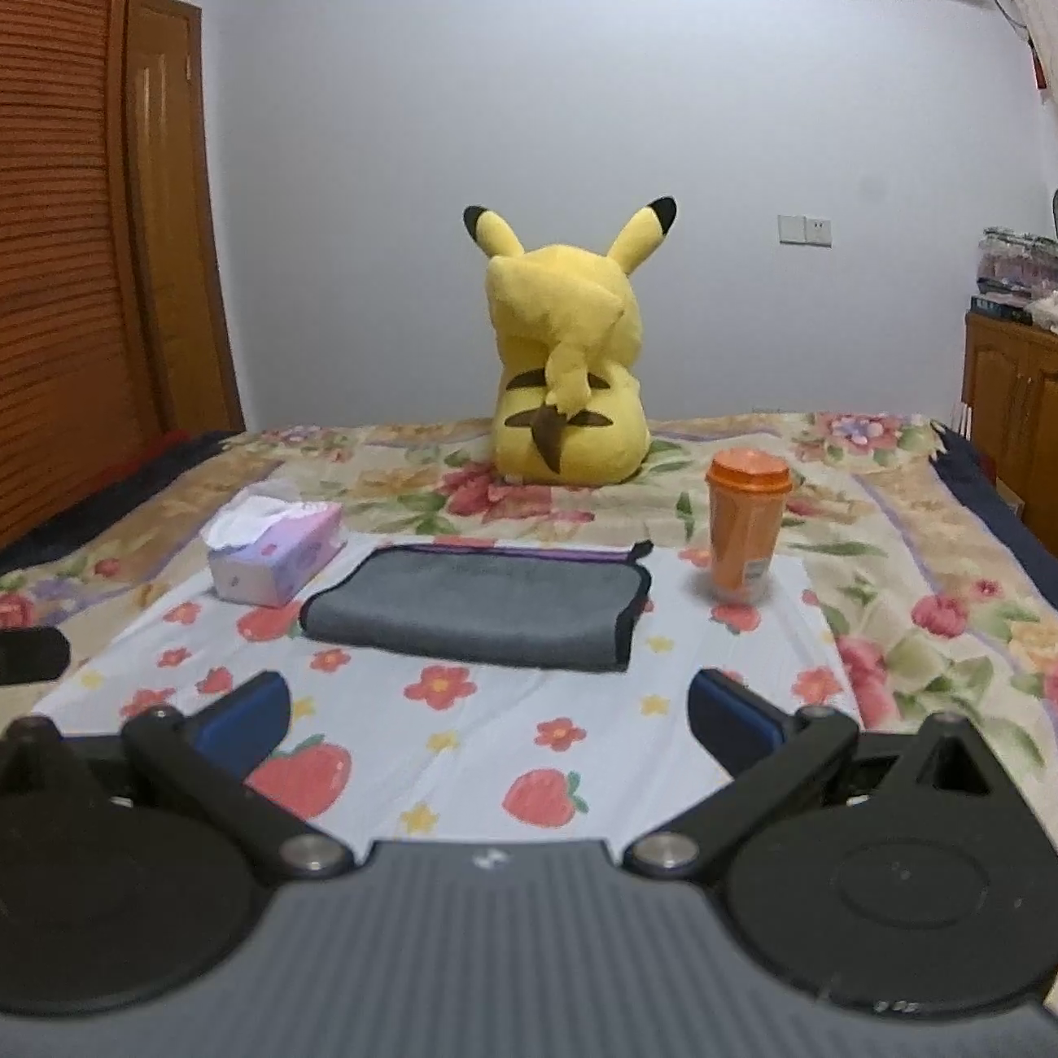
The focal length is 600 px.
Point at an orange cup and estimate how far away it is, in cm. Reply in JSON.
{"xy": [748, 479], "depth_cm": 49.5}
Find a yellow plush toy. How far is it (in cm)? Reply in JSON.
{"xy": [562, 306], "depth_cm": 77.8}
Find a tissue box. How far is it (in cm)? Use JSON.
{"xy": [268, 570], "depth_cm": 58.2}
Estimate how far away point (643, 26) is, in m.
1.305
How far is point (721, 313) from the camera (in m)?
1.668
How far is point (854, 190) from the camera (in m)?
1.378
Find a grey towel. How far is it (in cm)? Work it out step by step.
Location: (431, 601)
Edge pixels: (302, 608), (642, 607)
Size in the image = √((642 - 302)² + (608 - 607)²) = 340 px
Real size ≈ 31.3 cm
Depth = focal length · real size / size in the image = 600 · 31.3 / 340 = 55.2 cm
